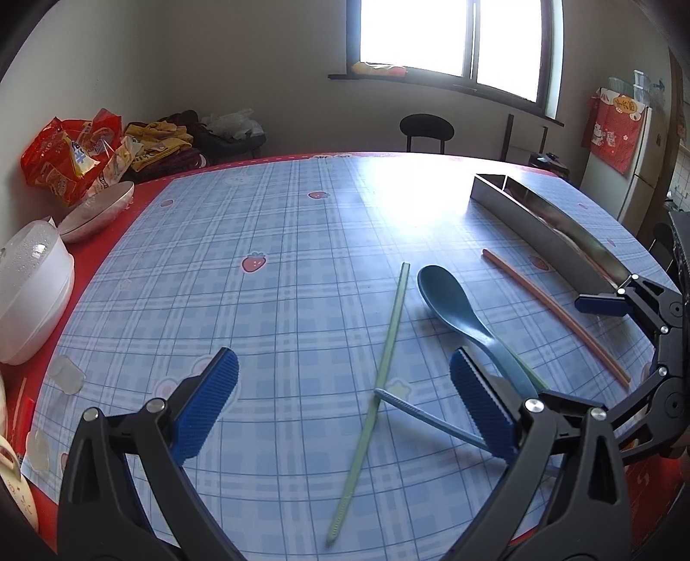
**At what distance from the camera does the pink chopstick at pixel (556, 311) appear? (in mm) Use a full sentence.**
The pink chopstick at pixel (556, 311) has a depth from the camera of 197 mm.

**Determine the distance from the blue chopstick at pixel (431, 419) to pixel (450, 475). (in mm) Use a full sentence.**
Measured in 3D, the distance from the blue chopstick at pixel (431, 419) to pixel (450, 475) is 39 mm.

**How far off is pixel (335, 397) from whoever took this picture? (in mm) Use a full sentence.**
From where the picture was taken, pixel (335, 397) is about 154 mm away.

**So is the blue spoon at pixel (457, 302) further from the camera than 90 mm, would you say?**
yes

**Which has the larger distance to the camera, the black chair at pixel (427, 130) or the green chopstick at pixel (386, 354)? Use a full sentence.**
In terms of distance to the camera, between the black chair at pixel (427, 130) and the green chopstick at pixel (386, 354) the larger belongs to the black chair.

**Along the viewing direction, how far away is pixel (471, 171)? (in mm) Use a full sentence.**
From the lens, pixel (471, 171) is about 490 mm away.

**Compare the depth of pixel (450, 475) and pixel (393, 159); which is closer to the camera? Use a full sentence.**
The nearer to the camera, of pixel (450, 475) and pixel (393, 159), is pixel (450, 475).

